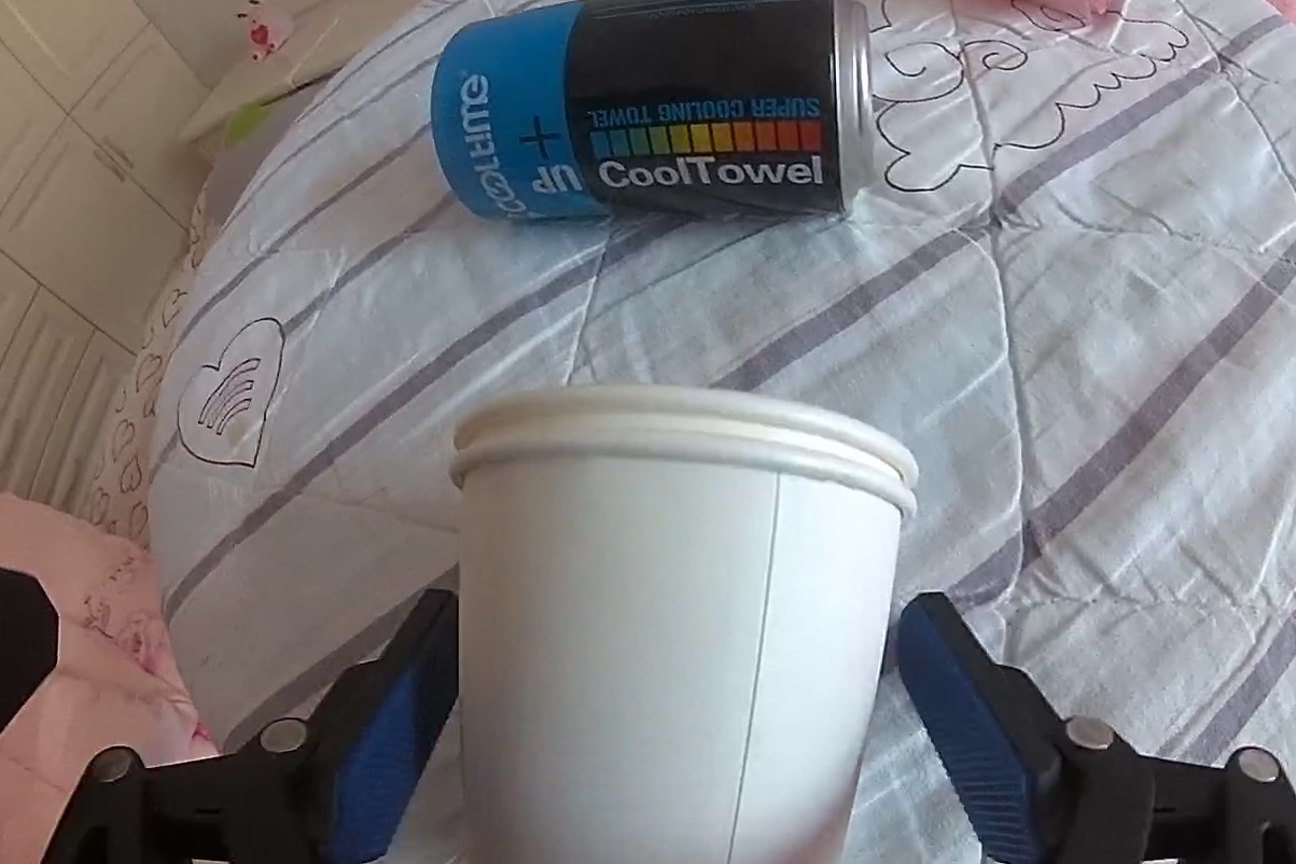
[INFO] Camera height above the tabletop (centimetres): 13
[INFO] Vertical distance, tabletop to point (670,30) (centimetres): 5
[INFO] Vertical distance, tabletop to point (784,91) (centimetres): 4
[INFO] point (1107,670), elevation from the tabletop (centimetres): 0
